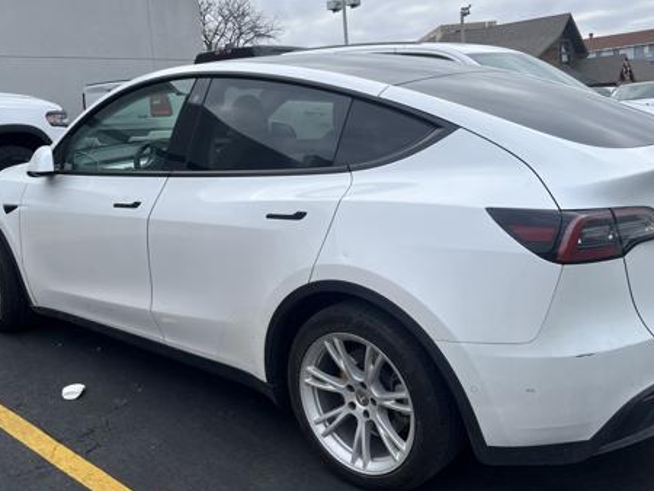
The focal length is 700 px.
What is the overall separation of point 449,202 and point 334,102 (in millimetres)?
736

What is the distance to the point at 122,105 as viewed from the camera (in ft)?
12.0

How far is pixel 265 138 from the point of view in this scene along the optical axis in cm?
293

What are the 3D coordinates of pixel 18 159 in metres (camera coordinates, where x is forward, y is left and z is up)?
(7.50, 3.35, 0.94)

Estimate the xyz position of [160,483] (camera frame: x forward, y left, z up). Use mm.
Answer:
(2844, 677, -965)

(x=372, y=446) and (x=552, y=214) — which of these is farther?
(x=372, y=446)

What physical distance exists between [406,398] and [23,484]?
1634mm

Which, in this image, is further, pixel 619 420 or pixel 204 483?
pixel 204 483

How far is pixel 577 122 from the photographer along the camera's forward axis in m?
2.63

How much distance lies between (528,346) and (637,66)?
62.4m

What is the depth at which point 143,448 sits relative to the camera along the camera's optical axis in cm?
311

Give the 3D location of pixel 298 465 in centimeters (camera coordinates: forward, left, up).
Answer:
(294, 12, -92)

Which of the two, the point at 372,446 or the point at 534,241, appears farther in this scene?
the point at 372,446

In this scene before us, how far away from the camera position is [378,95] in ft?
8.69

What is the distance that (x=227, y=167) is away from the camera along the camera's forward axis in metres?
3.01

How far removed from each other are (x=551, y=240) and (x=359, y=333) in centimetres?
75

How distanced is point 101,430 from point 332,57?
6.79ft

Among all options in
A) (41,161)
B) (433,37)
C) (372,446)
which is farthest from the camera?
(433,37)

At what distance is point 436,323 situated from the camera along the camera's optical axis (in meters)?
2.28

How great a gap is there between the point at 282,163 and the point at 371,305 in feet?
2.39

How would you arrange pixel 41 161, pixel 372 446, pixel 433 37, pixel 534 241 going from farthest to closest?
pixel 433 37
pixel 41 161
pixel 372 446
pixel 534 241

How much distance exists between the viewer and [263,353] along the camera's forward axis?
9.39 feet

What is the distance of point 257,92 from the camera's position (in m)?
3.03
